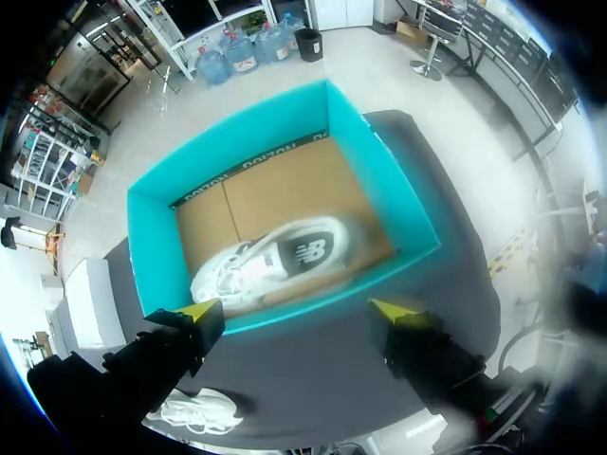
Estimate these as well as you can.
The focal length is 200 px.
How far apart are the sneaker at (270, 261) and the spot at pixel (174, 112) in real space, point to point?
Approximately 2300 millimetres
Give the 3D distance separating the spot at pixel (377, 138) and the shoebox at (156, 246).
Approximately 400 millimetres
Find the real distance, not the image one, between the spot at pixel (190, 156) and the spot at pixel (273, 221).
Approximately 192 millimetres
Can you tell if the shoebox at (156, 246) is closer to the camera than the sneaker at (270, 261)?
No
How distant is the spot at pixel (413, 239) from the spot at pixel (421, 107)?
Approximately 1501 millimetres
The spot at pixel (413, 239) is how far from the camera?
Approximately 236 millimetres
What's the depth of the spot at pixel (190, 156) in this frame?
Approximately 290 millimetres
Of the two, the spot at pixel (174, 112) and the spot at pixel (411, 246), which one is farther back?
The spot at pixel (174, 112)
